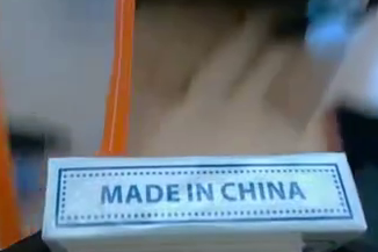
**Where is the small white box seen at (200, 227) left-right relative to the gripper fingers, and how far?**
Right 1 millimetre.

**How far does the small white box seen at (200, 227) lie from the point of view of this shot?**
74 millimetres.

